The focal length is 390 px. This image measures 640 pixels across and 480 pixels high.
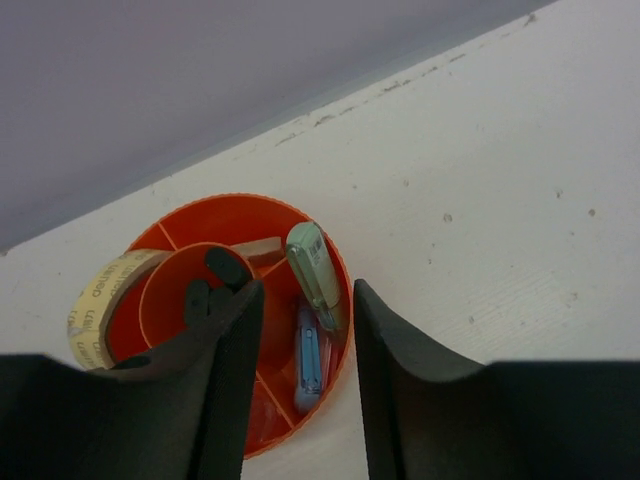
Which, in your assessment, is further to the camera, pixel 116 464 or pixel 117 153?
pixel 117 153

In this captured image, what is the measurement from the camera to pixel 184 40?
0.984ft

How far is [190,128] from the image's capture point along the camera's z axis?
374 mm

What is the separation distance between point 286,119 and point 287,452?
0.956 feet

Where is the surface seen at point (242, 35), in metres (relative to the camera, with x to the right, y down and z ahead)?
(-0.069, -0.170, 0.317)

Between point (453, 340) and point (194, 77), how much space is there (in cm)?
29.7

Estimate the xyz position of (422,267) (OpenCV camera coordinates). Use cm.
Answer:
(7.4, 1.9, 30.0)

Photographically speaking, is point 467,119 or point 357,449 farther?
point 467,119

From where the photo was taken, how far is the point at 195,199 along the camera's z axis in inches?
14.11

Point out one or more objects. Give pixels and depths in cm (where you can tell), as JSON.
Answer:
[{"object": "beige printed ring", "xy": [95, 300]}, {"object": "tan eraser", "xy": [258, 250], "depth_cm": 27.1}]

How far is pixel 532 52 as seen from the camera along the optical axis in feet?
1.200

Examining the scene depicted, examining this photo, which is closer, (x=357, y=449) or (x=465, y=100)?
(x=357, y=449)

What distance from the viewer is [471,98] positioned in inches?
13.99

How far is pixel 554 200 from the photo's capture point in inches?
12.00

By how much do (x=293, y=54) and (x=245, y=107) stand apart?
0.225 feet

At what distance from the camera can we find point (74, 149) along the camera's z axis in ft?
1.113

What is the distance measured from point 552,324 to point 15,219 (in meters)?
0.479

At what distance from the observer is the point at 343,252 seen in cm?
31.5
